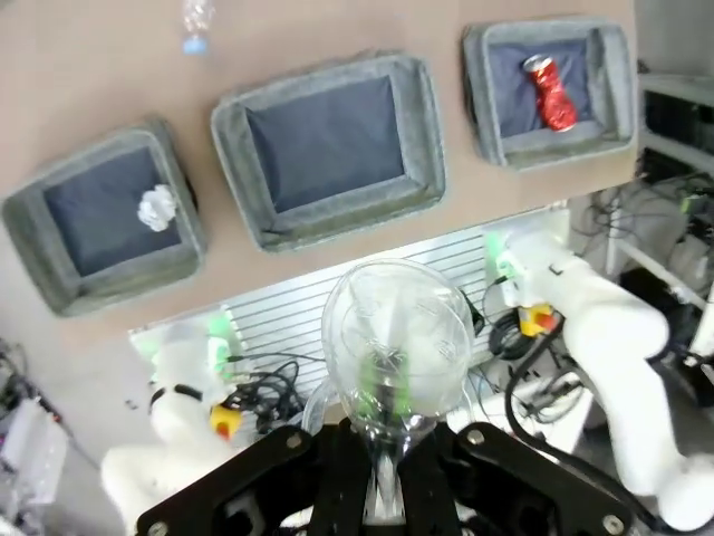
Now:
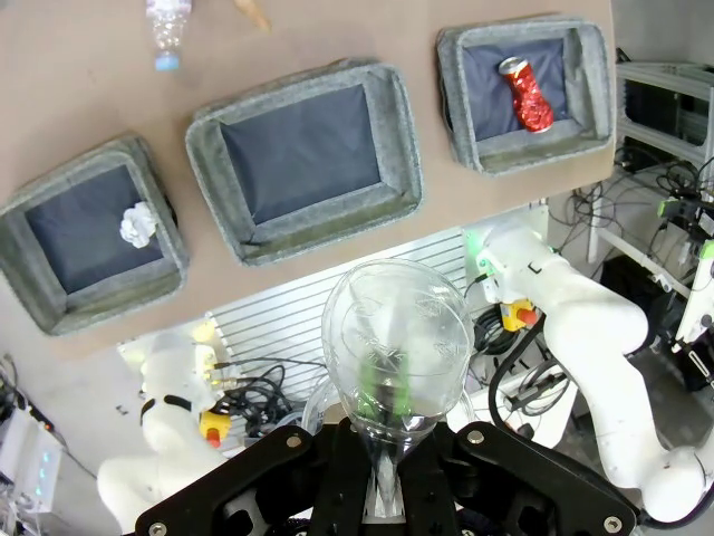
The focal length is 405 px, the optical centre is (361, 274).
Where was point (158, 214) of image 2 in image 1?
[179, 196]
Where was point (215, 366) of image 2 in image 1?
[229, 359]
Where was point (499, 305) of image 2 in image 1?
[517, 309]
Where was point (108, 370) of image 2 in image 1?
[119, 363]
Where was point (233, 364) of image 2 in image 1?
[247, 358]
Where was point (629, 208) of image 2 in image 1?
[648, 219]
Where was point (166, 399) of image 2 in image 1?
[177, 388]
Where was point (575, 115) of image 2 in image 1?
[597, 116]
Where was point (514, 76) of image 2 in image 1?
[538, 74]
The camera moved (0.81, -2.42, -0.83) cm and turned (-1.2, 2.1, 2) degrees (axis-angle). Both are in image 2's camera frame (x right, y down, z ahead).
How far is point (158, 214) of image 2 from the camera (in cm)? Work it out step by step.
Match in image 1: (179, 196)
Lens distortion: too large to triangulate
Depth: about 47.0 cm
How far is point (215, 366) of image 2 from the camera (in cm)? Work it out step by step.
Match in image 1: (229, 359)
Lens distortion: too large to triangulate
Depth: about 84.0 cm
